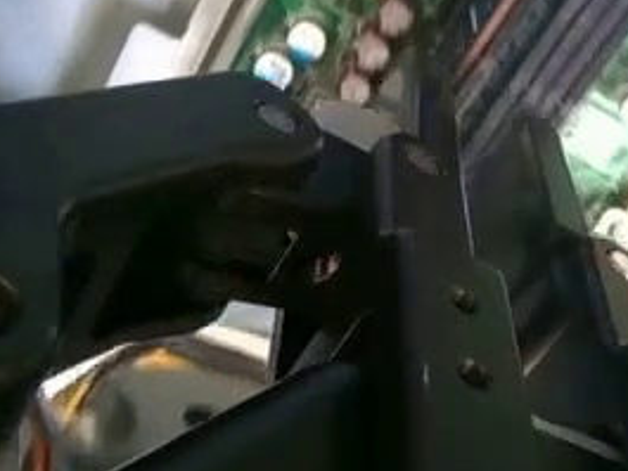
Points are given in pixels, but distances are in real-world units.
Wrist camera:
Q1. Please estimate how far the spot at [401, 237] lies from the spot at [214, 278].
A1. Around 0.9 inches

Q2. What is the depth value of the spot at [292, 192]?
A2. Around 4.2 inches

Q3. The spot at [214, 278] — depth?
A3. Around 4.2 inches

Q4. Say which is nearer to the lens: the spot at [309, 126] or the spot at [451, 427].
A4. The spot at [451, 427]

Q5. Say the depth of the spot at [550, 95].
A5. Around 7.5 inches

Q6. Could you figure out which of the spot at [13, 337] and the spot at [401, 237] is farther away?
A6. The spot at [401, 237]

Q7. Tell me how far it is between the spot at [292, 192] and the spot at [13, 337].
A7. Around 1.7 inches

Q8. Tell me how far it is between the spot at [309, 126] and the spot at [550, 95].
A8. Around 3.7 inches

